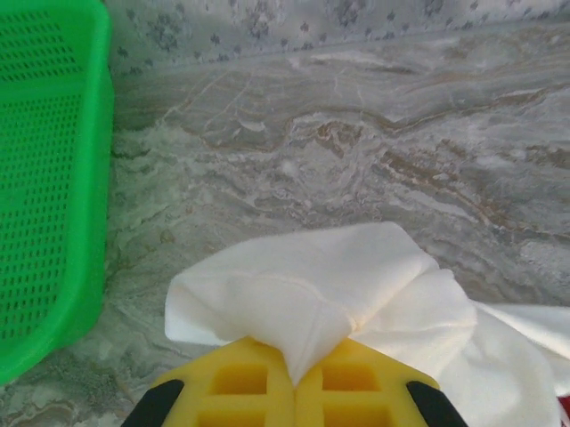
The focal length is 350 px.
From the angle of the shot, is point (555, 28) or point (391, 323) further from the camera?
point (555, 28)

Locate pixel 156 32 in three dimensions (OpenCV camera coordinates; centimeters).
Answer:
(-16.0, -21.9, 41.6)

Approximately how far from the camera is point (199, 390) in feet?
0.200

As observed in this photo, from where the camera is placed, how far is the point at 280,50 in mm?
449

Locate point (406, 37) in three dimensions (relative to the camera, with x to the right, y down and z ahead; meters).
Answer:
(0.155, -0.234, 0.459)

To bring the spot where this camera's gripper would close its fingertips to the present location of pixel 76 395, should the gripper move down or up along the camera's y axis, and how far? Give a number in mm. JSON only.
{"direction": "down", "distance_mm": 110}

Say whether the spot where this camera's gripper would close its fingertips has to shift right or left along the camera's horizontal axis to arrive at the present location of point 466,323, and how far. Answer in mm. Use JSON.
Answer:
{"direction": "right", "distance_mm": 56}

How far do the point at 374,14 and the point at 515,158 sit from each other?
0.252m

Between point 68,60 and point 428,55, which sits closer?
point 68,60

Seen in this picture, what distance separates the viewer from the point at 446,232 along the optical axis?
1.095ft

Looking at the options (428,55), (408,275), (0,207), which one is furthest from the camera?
(428,55)

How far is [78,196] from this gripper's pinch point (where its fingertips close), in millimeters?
222

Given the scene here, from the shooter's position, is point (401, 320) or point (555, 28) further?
point (555, 28)

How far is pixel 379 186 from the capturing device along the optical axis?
1.174 ft

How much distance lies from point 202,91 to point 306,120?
0.134 metres

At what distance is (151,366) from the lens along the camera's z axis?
285 millimetres

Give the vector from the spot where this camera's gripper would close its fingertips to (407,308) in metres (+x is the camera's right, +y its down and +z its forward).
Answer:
(0.036, -0.005, 0.017)

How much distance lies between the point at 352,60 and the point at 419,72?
0.085m

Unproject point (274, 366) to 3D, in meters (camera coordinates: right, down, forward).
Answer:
(-0.003, 0.030, 0.070)

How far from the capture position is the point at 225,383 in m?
0.071

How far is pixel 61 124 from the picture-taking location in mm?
393

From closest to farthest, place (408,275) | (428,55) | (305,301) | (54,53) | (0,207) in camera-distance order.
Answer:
(305,301), (408,275), (0,207), (54,53), (428,55)

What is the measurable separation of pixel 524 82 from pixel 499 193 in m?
0.172

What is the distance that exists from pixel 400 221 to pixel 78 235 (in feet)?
0.893

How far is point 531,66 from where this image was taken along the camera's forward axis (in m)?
0.433

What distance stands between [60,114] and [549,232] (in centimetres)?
53.7

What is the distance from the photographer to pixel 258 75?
431 millimetres
